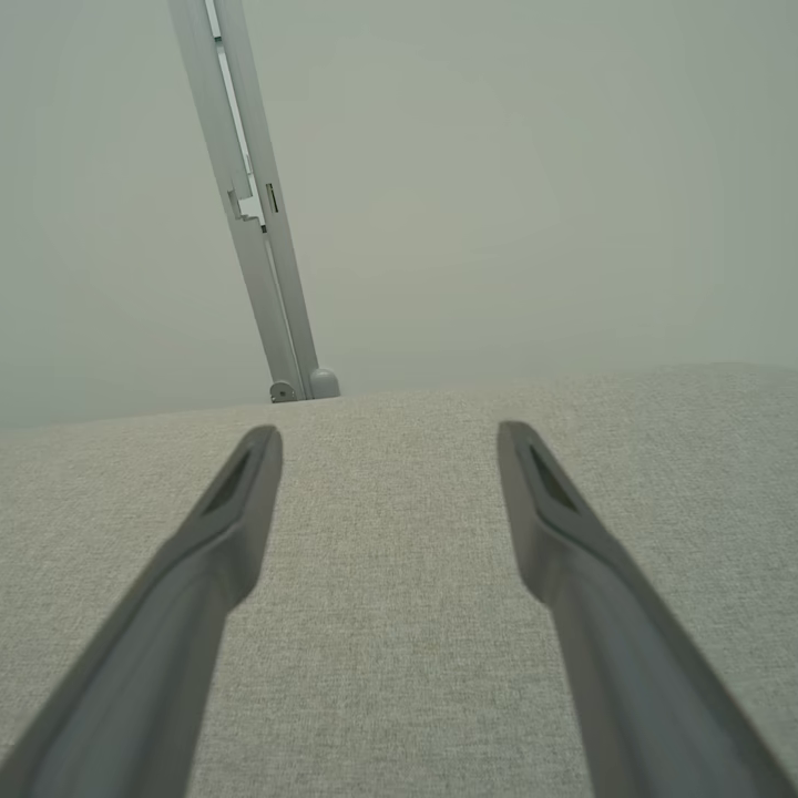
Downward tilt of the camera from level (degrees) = 29 degrees
